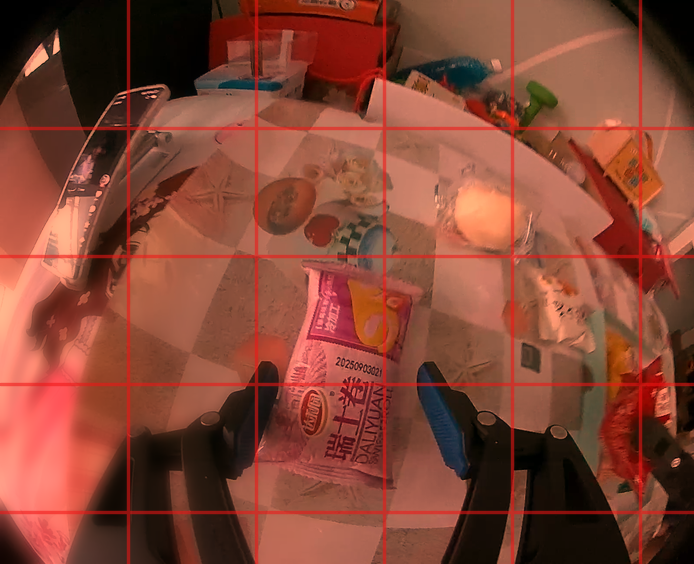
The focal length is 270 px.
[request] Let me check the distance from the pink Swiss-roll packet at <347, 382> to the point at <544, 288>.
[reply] 18.2 cm
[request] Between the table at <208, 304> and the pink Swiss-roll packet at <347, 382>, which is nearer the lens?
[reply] The pink Swiss-roll packet
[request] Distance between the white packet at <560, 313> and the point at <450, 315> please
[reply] 10.4 cm
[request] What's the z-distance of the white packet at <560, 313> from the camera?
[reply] 16.2 cm
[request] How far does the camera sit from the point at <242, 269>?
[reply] 14.6 cm
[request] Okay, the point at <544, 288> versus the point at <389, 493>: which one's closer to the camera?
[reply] The point at <389, 493>
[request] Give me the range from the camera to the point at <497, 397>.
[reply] 14.5 cm
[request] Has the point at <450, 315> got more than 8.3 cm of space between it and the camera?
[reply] Yes
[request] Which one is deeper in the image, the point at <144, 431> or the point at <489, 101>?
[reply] The point at <489, 101>
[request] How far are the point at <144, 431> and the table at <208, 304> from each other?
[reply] 8.4 cm
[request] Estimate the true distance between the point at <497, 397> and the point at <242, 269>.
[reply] 17.8 cm
